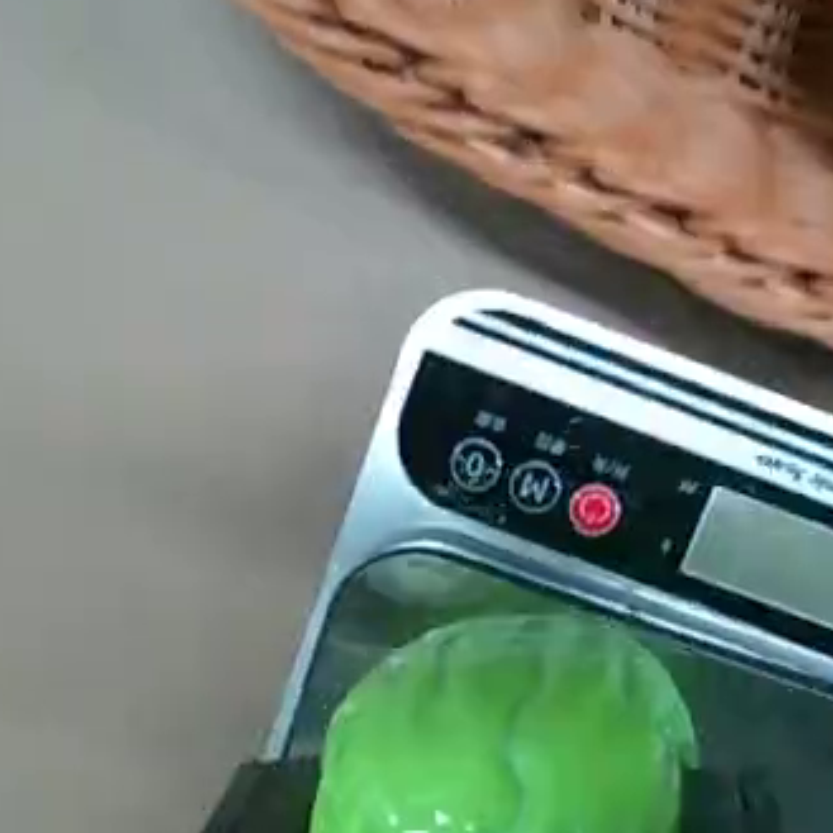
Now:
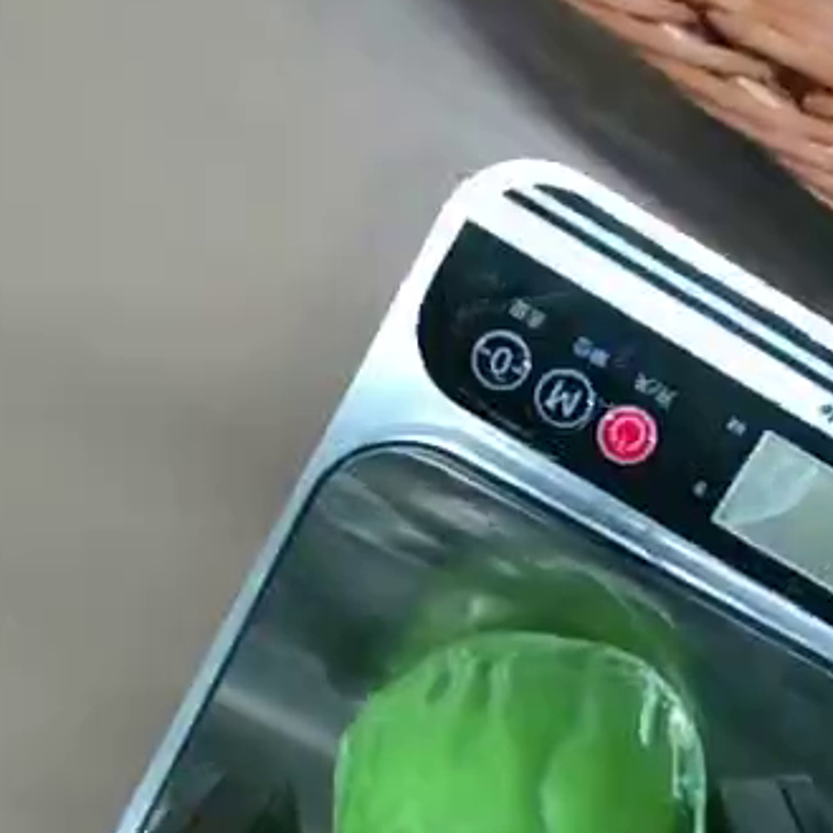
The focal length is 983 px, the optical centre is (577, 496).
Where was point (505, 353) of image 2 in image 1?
[477, 457]
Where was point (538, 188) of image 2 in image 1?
[481, 313]
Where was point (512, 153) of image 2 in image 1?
[451, 287]
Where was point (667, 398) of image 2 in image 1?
[623, 472]
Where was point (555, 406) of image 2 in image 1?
[528, 495]
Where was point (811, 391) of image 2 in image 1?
[747, 445]
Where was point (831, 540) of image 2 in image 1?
[788, 570]
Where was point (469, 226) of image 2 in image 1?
[428, 355]
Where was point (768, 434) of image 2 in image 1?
[716, 489]
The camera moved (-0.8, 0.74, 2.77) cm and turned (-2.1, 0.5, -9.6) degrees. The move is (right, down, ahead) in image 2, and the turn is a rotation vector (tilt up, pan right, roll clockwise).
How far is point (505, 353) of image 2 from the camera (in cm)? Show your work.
Same point in image 1: (477, 457)
Lens distortion: small
With the camera's turn undone = (477, 457) rotated by (2.1, -0.5, 9.6) degrees = (479, 404)
Shift in y = 404 − 353 = 51 px
Pixels from centre = 404 − 496 = -92 px
Depth = (focal length × move down − pixels from centre × move ahead) ÷ shift = (983 × 0.74 − (-92) × 2.77) ÷ 51 = (727.42 − (-254.84)) ÷ 51 = 982.26 ÷ 51 = 19.3 cm
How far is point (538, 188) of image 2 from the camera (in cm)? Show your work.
Same point in image 1: (481, 313)
Lens distortion: small
With the camera's turn undone = (481, 313) rotated by (2.1, -0.5, 9.6) degrees = (507, 261)
Shift in y = 261 − 188 = 73 px
Pixels from centre = 261 − 496 = -235 px
Depth = (focal length × move down − pixels from centre × move ahead) ÷ shift = (983 × 0.74 − (-235) × 2.77) ÷ 73 = (727.42 − (-650.95)) ÷ 73 = 1378.37 ÷ 73 = 18.9 cm
